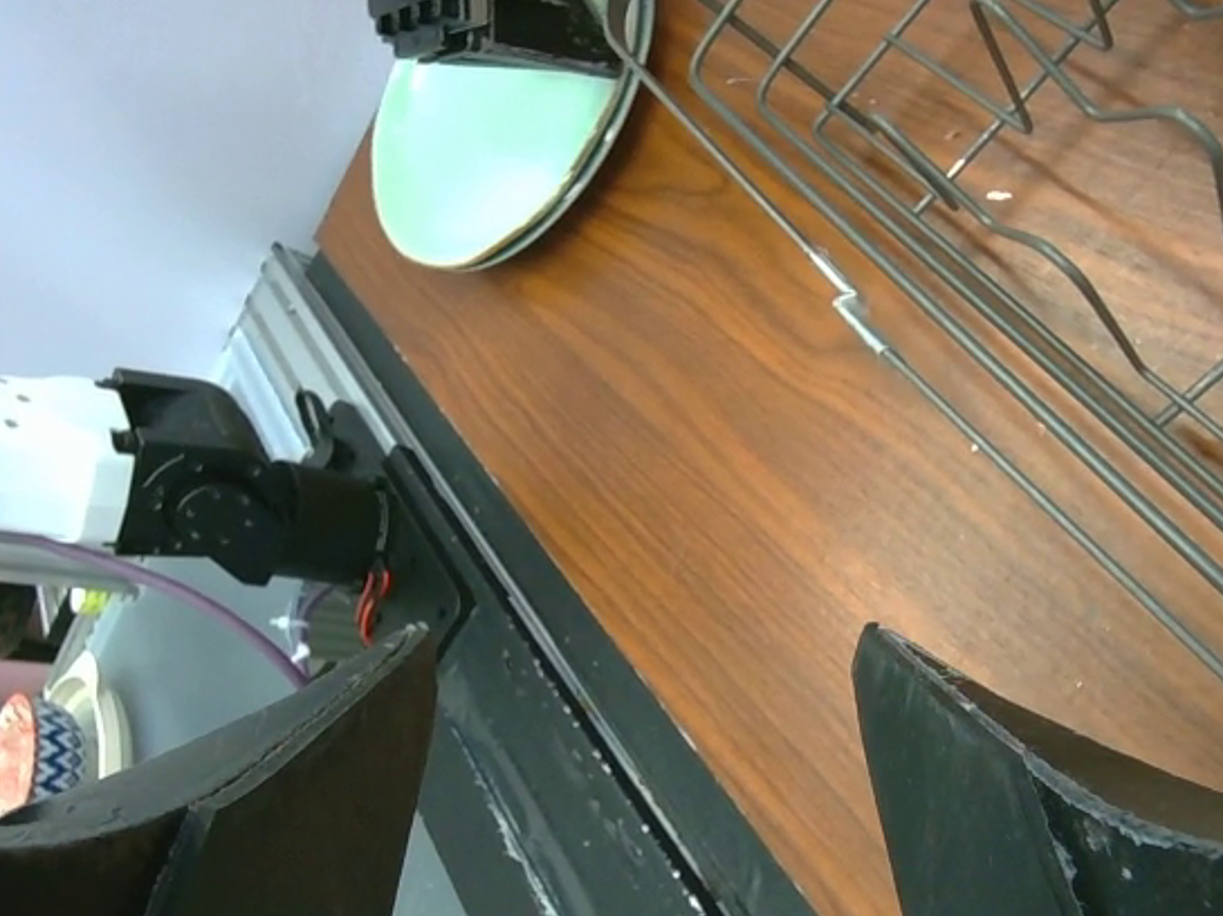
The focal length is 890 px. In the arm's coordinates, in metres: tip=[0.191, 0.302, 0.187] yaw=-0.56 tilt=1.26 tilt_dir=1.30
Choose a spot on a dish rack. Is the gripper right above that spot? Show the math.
Dish rack: pixel (880, 153)
Going straight down, the gripper lands at: (1003, 708)
Gap right in the image: about -0.021 m
Gap up in the image: about 0.208 m
Image right, in the arm's axes = (cos(yaw), sin(yaw)) = (cos(-0.56), sin(-0.56)) = (0.847, -0.531)
Image up, in the arm's axes = (-sin(yaw), cos(yaw)) = (0.531, 0.847)
Move = gap right * image right + gap up * image up = -0.021 * (0.847, -0.531) + 0.208 * (0.531, 0.847) = (0.093, 0.187) m
New position = tip + move = (0.191, 0.302) + (0.093, 0.187) = (0.284, 0.489) m
Length of the move = sqrt(0.093^2 + 0.187^2) = 0.209 m
Lined up (within 0.02 m)? 0.209 >= 0.02, so no
